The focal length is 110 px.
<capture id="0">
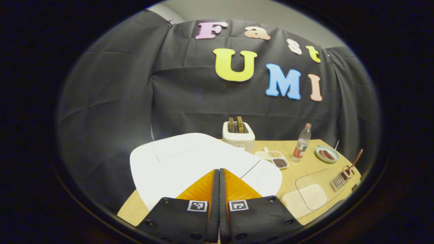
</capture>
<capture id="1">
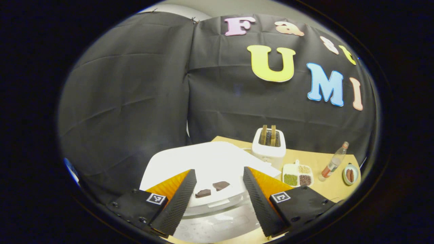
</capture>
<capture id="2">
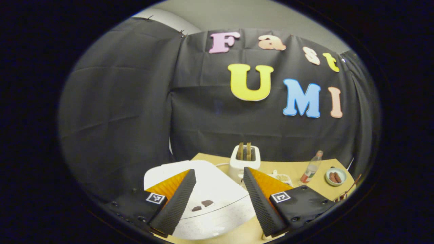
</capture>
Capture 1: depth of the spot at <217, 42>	64.1 cm
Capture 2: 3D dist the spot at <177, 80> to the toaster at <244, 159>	90.4 cm
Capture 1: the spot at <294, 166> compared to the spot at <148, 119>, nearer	the spot at <294, 166>
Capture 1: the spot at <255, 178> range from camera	11.0 cm
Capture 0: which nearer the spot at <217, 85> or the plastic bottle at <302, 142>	the plastic bottle at <302, 142>
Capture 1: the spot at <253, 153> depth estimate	37.6 cm
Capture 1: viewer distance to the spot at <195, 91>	84.4 cm
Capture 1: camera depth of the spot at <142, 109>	60.4 cm
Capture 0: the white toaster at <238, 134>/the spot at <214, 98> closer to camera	the white toaster at <238, 134>
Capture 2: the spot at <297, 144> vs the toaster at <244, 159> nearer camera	the toaster at <244, 159>
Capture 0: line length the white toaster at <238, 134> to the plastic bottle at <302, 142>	33.9 cm
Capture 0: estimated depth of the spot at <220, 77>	71.6 cm
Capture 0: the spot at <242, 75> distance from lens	69.8 cm
